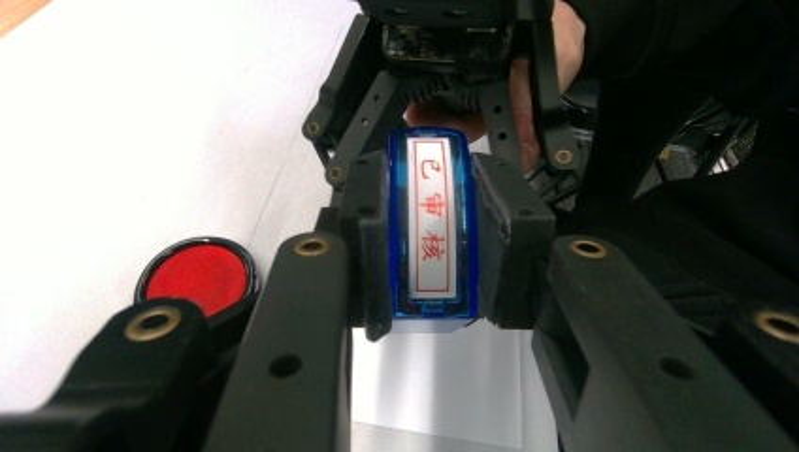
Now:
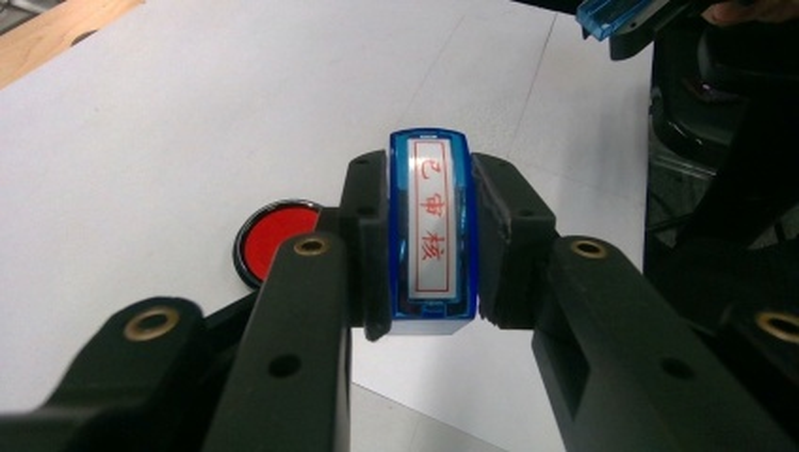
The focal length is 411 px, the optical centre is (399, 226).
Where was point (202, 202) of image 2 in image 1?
[93, 260]
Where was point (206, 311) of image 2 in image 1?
hidden
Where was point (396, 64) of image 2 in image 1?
[282, 84]
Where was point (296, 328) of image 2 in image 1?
on the gripper
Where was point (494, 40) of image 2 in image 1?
hidden
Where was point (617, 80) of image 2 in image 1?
hidden
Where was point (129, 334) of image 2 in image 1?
on the gripper
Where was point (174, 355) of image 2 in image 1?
on the gripper
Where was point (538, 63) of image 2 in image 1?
hidden
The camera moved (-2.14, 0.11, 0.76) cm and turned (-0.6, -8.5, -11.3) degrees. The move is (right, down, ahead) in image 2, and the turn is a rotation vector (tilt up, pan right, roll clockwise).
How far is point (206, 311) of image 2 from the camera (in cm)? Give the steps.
Same point in image 1: hidden, so can't triangulate
Estimated depth ≈ 23.4 cm
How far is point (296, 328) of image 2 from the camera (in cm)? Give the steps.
Same point in image 1: it moves with the camera, so can't triangulate
Estimated depth ≈ 6.0 cm
